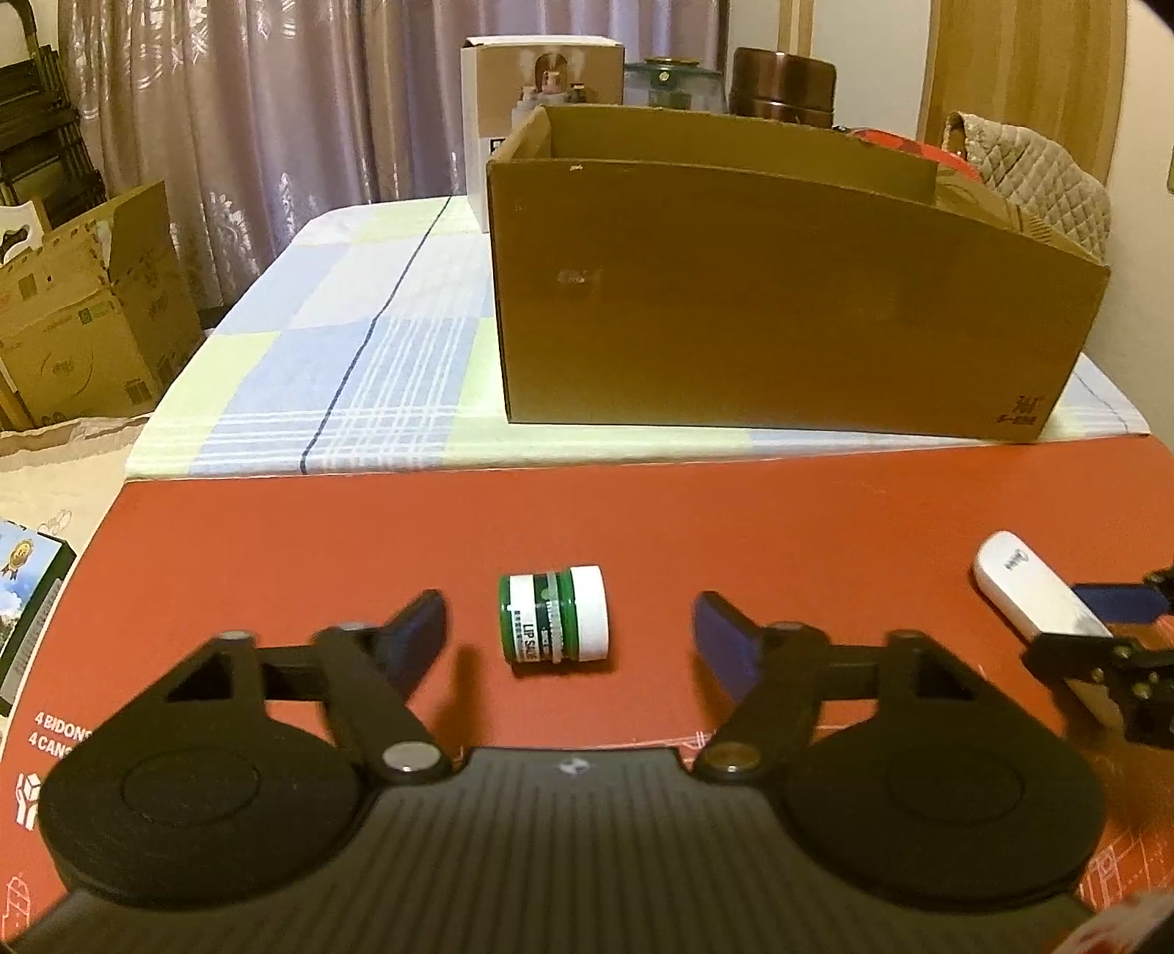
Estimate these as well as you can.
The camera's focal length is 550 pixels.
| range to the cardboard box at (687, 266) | 20.6 centimetres |
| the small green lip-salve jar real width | 3.3 centimetres |
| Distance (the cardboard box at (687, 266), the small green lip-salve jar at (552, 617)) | 14.3 centimetres |
